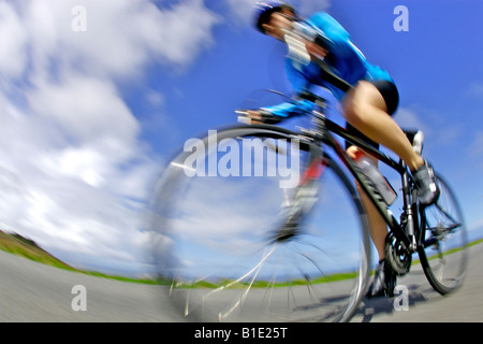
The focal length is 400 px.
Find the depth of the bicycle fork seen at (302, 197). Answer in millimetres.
about 1520 mm

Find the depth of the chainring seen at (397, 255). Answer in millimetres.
about 1838 mm

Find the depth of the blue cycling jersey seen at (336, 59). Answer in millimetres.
about 1719 mm

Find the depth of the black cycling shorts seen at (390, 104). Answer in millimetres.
about 1839 mm

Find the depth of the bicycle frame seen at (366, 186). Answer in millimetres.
about 1714 mm

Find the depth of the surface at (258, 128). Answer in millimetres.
about 1448 mm

